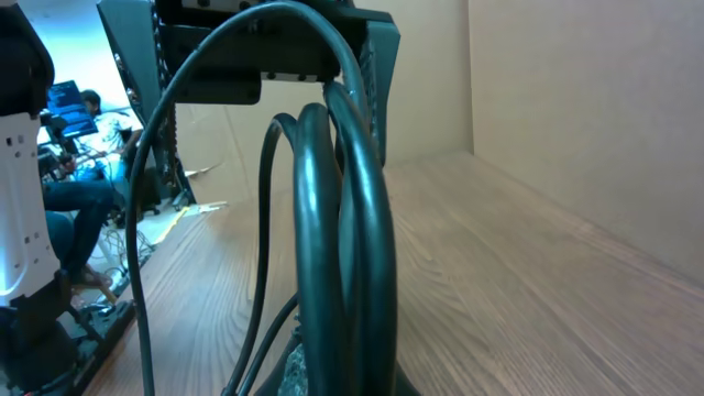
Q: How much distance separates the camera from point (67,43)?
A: 295.6 centimeters
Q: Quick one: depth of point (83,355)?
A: 45.6 centimeters
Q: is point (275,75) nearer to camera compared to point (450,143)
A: Yes
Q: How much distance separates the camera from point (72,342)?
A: 44.4 centimeters
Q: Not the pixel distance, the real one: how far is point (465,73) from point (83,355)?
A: 95.4 centimeters
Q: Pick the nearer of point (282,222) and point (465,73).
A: Point (282,222)
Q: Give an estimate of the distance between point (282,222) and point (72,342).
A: 42.3 centimeters
